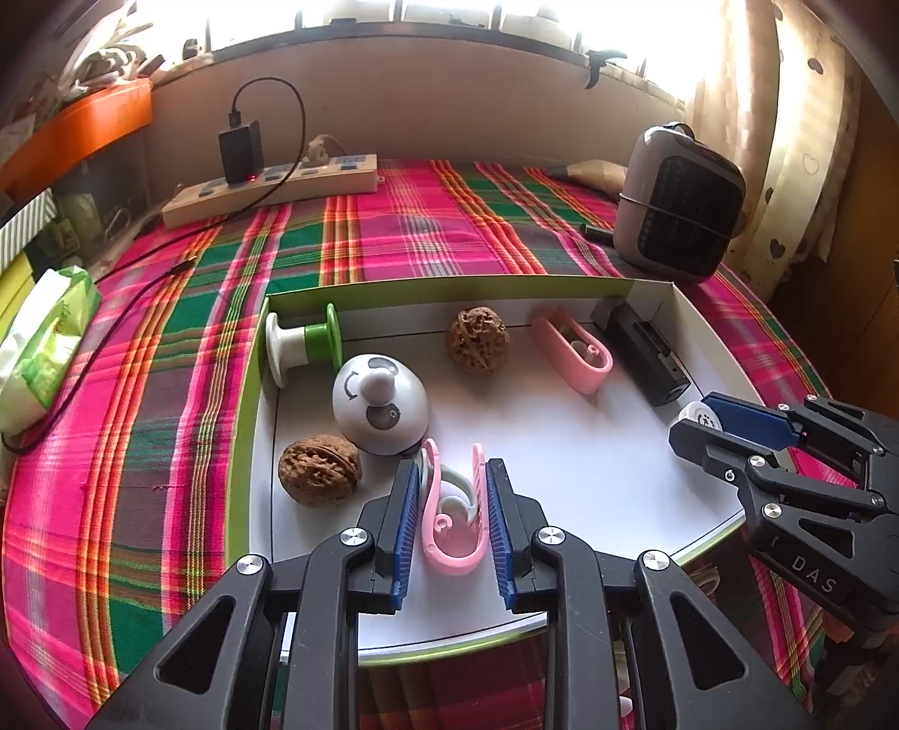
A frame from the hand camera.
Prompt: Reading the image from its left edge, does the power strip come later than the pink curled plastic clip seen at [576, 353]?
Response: no

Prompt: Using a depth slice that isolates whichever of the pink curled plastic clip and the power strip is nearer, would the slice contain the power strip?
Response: no

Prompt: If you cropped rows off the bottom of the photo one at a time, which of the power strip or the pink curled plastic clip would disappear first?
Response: the pink curled plastic clip

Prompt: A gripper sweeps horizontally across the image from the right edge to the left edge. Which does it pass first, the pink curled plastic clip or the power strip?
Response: the pink curled plastic clip

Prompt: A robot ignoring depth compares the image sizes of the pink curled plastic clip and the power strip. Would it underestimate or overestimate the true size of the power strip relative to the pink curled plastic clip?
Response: underestimate

